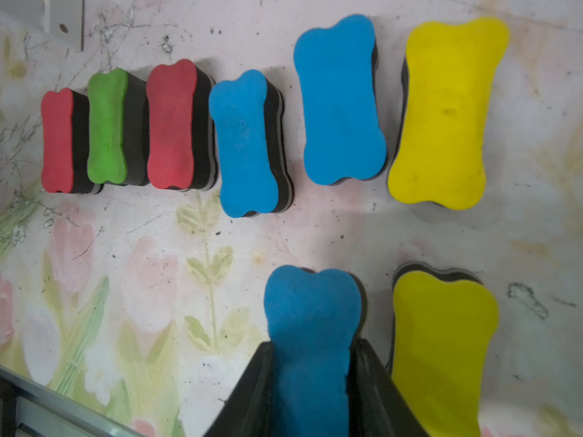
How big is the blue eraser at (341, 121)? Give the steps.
Actual size: about 6.7 cm
Opposite edges: (332, 27), (347, 177)
Size in the image = sqrt((347 - 332)^2 + (177 - 27)^2) = 151 px
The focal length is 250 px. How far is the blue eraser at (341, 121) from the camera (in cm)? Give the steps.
Depth = focal length * actual size / size in the image = 250 * 6.7 / 151 = 11.1 cm
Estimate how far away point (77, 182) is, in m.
0.178
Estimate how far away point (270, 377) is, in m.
0.084
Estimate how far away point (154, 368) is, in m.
0.179
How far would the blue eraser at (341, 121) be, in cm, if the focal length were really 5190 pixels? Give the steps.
Depth = focal length * actual size / size in the image = 5190 * 6.7 / 151 = 230.3 cm
